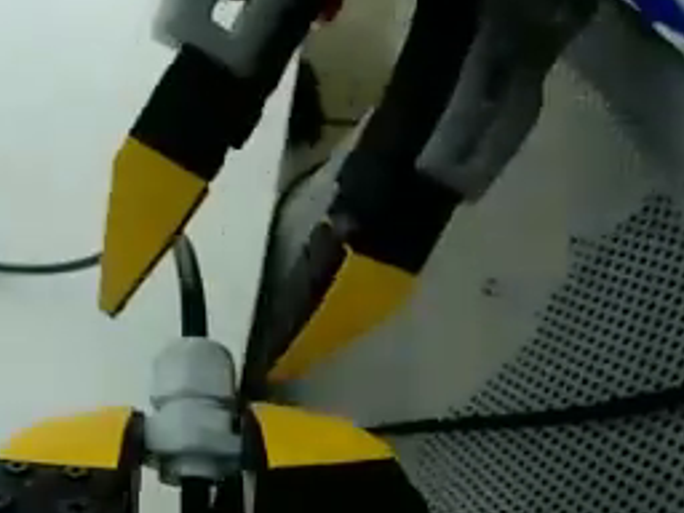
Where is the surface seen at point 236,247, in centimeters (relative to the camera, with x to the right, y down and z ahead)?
(-6.7, -0.6, 35.8)

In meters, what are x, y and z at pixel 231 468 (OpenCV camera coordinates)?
(-0.021, 0.045, 0.111)

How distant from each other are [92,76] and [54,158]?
0.103 meters

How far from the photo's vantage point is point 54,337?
292 mm

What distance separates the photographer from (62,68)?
0.424 m

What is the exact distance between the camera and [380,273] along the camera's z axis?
0.460 feet

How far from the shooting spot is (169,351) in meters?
0.122

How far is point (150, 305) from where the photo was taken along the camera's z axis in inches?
12.61

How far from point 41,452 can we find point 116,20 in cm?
50.8

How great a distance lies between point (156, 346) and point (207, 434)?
213 mm

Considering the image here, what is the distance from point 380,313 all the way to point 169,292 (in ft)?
0.701

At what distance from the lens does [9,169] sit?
0.351 m

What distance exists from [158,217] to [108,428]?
1.97 inches

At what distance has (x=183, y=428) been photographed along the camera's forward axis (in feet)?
0.356

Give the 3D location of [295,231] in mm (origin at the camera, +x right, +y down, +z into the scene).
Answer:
(-30, -17, 367)

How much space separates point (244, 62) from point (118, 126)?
32.8 centimetres

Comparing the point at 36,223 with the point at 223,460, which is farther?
the point at 36,223

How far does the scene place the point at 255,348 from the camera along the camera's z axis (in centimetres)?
32.2

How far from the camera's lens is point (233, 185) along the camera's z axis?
0.387 meters
